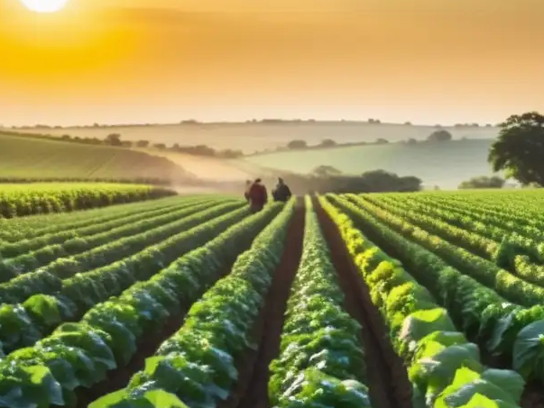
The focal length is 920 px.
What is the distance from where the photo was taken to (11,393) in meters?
8.24

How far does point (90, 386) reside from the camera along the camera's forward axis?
10.9 metres

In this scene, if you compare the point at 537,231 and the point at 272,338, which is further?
the point at 537,231

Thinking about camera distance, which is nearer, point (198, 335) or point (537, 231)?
point (198, 335)

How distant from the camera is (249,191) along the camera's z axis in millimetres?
47798

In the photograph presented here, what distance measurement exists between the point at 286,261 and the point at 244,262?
661 cm

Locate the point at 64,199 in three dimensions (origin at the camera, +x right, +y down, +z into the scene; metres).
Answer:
(-12.54, -0.25, 56.43)

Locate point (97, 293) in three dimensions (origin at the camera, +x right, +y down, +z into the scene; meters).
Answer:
(-3.27, 1.69, 17.45)

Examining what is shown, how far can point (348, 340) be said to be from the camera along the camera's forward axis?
9701mm

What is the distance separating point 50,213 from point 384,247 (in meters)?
26.3

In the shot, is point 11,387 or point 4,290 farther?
point 4,290

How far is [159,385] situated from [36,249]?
17481 millimetres

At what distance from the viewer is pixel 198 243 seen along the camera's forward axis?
2925 cm

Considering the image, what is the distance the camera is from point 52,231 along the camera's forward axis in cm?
3200

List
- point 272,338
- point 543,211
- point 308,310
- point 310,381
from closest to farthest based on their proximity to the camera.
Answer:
point 310,381
point 308,310
point 272,338
point 543,211

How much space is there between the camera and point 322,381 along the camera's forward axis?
740 cm

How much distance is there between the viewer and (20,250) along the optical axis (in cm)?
2416

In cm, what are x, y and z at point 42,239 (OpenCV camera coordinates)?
(-660, 102, 2688)

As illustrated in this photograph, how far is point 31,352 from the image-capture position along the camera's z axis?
938cm

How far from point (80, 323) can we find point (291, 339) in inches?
106

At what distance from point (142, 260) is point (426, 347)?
13.6 meters

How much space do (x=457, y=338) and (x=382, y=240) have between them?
23.0m

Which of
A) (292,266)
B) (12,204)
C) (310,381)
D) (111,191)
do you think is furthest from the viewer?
(111,191)
